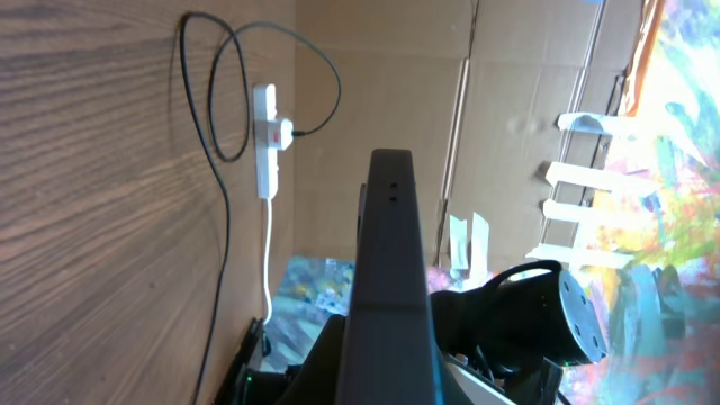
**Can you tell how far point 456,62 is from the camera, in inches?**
around 36.5 in

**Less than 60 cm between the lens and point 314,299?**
nope

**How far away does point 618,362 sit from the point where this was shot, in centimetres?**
around 123.0 cm

